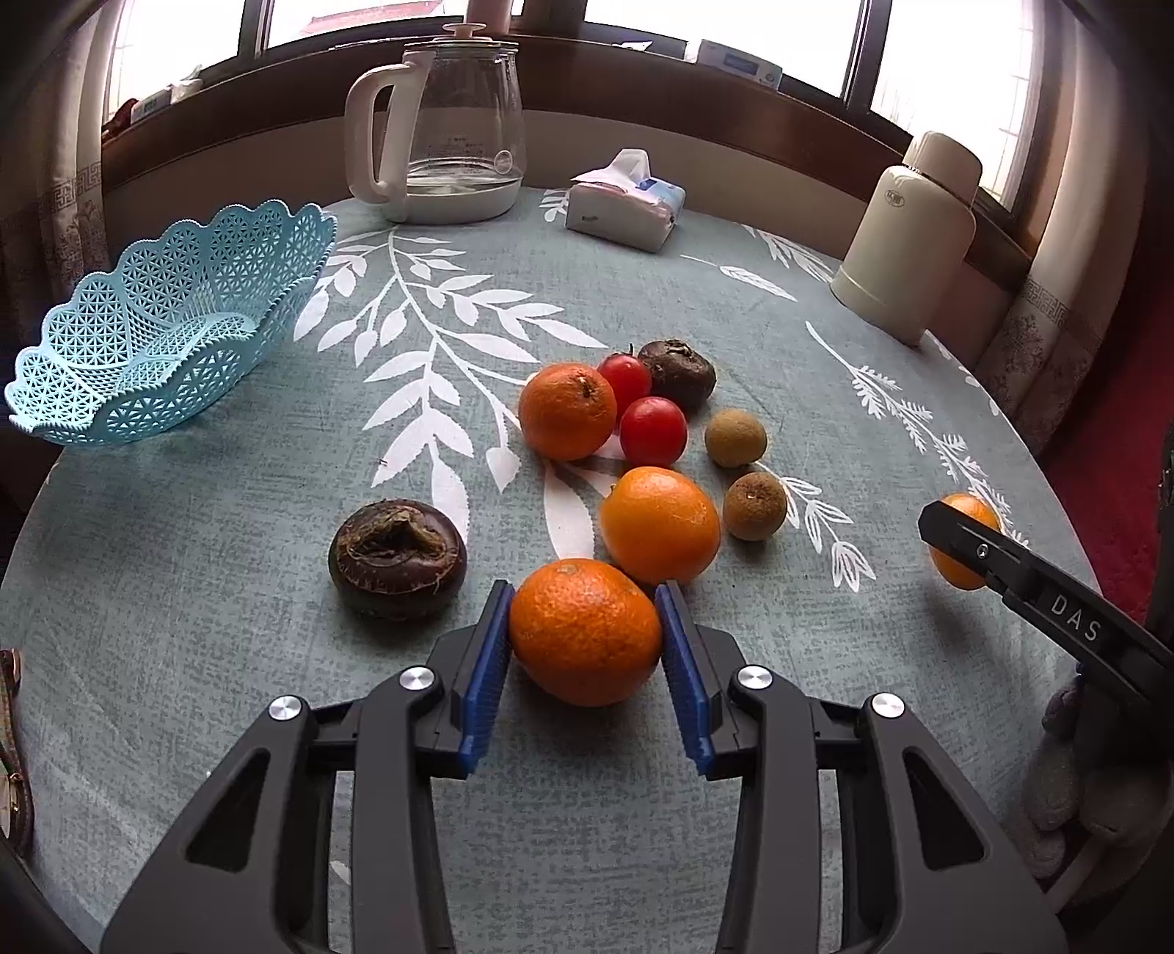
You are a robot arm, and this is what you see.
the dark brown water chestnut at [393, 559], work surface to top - 27 mm.
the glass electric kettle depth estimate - 327 mm.
